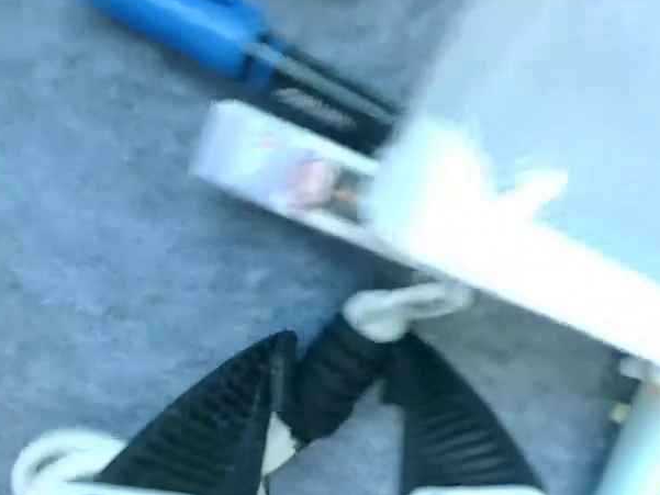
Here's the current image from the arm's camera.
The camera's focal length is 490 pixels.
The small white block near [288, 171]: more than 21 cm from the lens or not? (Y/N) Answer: N
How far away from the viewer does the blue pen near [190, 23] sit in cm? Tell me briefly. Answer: 9.1 cm, roughly.
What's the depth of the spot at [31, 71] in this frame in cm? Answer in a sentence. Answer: I'd estimate 10.7 cm.
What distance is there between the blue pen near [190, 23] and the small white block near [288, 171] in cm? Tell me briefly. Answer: Around 3.2 cm, point to point.
